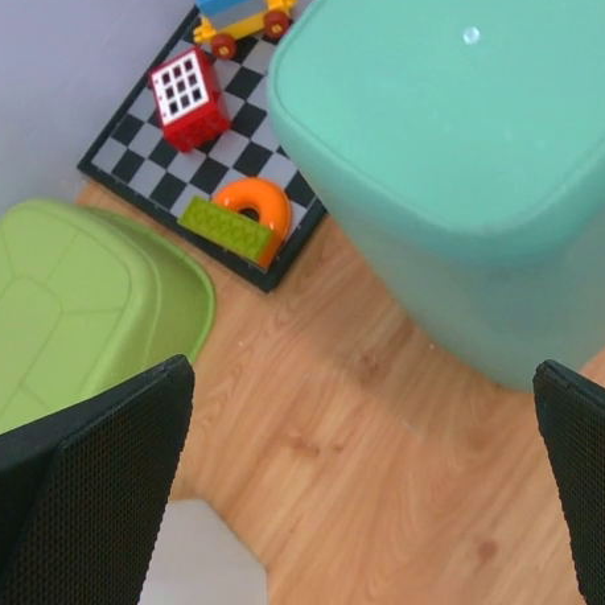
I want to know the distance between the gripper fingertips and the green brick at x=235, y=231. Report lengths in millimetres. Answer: Estimated at 399 millimetres.
